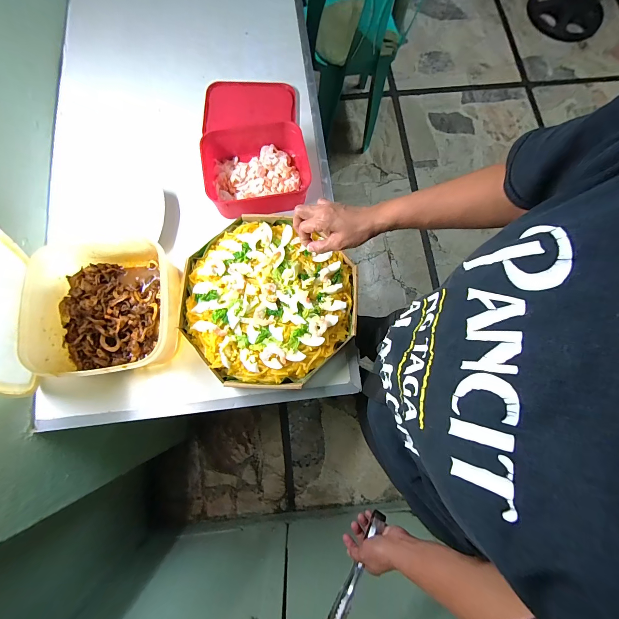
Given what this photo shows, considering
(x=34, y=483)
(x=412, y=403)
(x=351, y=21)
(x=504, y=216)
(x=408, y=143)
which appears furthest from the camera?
(x=408, y=143)

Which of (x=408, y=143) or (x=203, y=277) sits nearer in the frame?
(x=203, y=277)

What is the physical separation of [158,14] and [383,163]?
1.04 meters

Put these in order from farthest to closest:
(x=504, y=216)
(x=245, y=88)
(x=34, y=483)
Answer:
(x=245, y=88) > (x=34, y=483) > (x=504, y=216)

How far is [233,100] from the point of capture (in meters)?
0.64

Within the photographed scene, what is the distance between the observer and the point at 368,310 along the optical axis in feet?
4.23

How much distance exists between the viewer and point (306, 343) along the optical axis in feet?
1.61

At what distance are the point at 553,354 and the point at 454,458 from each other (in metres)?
0.09

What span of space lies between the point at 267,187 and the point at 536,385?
21.69 inches

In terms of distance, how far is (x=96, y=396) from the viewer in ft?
1.63

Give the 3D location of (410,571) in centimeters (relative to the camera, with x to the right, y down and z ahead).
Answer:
(14.0, 36.6, 41.8)

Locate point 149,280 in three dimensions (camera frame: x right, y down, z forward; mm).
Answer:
(-301, -54, 541)

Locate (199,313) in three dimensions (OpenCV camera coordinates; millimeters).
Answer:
(-189, 6, 494)

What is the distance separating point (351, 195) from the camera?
142.6cm

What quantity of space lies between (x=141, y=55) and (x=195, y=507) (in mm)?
1427

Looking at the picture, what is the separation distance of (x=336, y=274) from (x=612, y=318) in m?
0.39

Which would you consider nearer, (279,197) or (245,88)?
(279,197)

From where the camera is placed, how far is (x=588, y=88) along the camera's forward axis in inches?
60.08

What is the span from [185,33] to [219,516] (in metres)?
1.49

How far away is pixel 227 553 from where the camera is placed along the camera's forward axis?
2.869 feet

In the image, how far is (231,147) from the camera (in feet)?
1.95

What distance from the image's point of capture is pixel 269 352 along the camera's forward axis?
1.586 feet

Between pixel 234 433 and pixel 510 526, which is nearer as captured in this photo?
pixel 510 526
